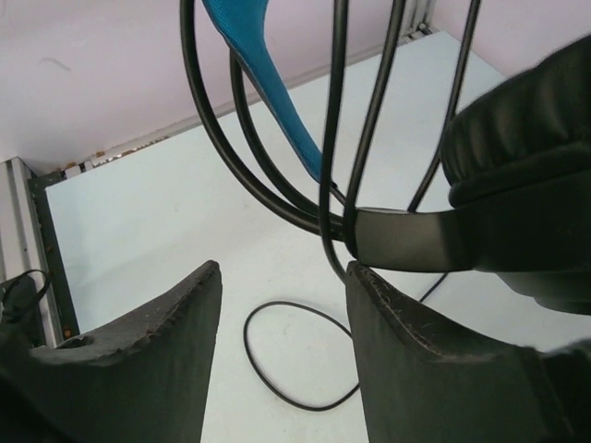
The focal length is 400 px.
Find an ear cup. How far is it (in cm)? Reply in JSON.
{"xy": [575, 115], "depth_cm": 7.6}
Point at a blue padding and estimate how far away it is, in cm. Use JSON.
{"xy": [247, 41], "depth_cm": 16.0}
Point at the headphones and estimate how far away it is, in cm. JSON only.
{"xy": [553, 156], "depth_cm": 8.1}
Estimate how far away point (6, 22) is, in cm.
45.7
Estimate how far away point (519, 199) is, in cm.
9.3
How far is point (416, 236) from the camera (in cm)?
12.2
